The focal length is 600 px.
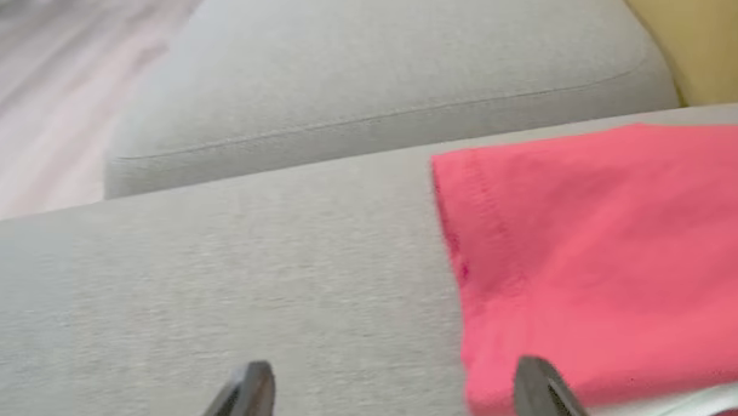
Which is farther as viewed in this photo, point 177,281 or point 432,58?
point 432,58

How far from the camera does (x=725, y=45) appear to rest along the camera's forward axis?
20.02 inches

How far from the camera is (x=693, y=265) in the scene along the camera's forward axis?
0.567 ft

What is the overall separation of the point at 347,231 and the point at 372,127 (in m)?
0.237

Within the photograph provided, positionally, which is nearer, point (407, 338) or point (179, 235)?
point (407, 338)

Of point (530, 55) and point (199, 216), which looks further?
point (530, 55)

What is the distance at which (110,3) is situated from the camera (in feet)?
9.055

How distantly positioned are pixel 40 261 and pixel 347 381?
0.234 m

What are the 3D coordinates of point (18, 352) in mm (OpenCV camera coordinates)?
(-171, 70, 286)

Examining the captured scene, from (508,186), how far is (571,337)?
0.210ft

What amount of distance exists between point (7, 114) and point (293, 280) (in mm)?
1878

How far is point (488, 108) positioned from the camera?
21.00 inches

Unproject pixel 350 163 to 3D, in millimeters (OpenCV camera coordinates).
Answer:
(-12, -29, 418)

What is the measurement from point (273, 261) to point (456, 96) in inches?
11.31

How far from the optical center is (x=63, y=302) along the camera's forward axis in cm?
31.5

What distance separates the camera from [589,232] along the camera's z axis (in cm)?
19.8

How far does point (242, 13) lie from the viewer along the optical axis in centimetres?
76.3

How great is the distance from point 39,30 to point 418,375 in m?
2.856

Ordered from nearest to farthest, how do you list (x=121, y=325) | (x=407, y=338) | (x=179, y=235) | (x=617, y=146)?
(x=617, y=146) → (x=407, y=338) → (x=121, y=325) → (x=179, y=235)

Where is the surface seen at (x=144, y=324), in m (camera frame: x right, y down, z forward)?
(-0.108, 0.056, 0.285)

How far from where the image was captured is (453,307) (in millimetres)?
256

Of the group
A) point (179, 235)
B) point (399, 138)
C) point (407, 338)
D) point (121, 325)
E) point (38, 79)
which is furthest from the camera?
point (38, 79)

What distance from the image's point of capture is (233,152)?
564 mm
